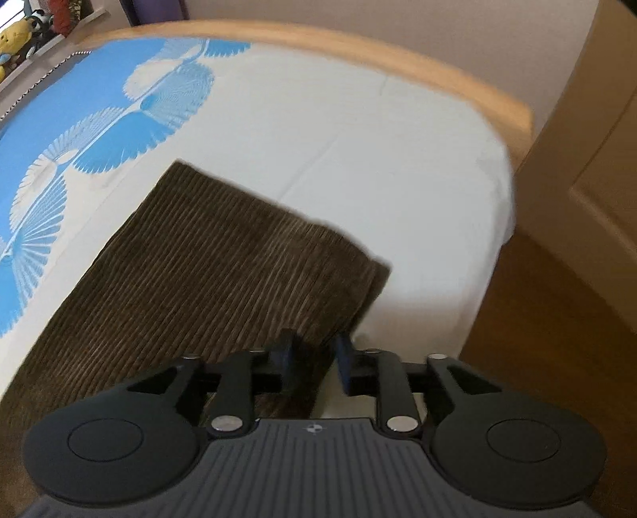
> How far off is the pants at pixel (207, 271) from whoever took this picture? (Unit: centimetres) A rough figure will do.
20 centimetres
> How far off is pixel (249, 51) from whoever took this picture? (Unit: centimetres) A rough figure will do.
38 centimetres
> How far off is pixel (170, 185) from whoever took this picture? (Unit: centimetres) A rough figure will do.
26 centimetres
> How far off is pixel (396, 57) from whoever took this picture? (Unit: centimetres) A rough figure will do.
31 centimetres
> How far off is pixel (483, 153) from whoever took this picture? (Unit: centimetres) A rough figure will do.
26 centimetres
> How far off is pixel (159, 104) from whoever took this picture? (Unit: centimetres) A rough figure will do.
35 centimetres
